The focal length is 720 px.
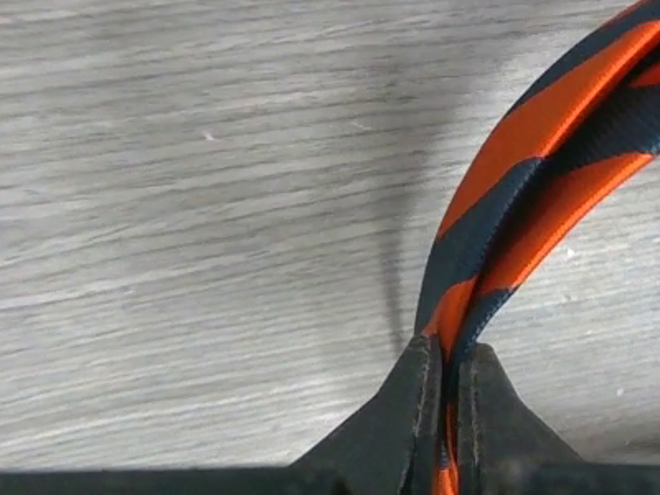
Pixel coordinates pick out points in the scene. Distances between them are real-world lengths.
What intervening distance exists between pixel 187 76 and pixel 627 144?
0.100 metres

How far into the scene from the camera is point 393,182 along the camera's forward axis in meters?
0.178

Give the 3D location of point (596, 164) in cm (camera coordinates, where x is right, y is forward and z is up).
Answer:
(4.6, 11.7, 1.4)

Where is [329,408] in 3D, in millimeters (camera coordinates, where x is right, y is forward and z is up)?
(0, 197, -44)

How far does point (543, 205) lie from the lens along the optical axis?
12.3 centimetres

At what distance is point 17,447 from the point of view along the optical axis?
7.66 inches

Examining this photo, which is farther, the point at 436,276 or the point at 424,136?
the point at 424,136

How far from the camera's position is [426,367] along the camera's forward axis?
121 mm

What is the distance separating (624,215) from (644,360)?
0.153 feet

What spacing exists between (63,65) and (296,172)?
0.177 ft

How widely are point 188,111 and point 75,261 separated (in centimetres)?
4.5

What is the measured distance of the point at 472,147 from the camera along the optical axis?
6.94 inches

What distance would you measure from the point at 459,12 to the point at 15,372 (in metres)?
0.138

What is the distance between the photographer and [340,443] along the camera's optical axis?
0.091 m

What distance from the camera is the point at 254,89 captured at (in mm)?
170

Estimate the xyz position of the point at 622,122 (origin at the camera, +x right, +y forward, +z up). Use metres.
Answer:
(0.050, 0.117, 0.022)

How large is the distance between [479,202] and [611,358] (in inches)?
3.79

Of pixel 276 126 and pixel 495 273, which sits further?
pixel 276 126

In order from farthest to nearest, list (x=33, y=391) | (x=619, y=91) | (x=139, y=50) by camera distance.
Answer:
1. (x=33, y=391)
2. (x=139, y=50)
3. (x=619, y=91)

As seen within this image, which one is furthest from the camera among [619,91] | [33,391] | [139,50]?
[33,391]

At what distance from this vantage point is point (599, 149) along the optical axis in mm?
118

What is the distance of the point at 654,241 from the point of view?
18.7 centimetres

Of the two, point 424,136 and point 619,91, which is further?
point 424,136
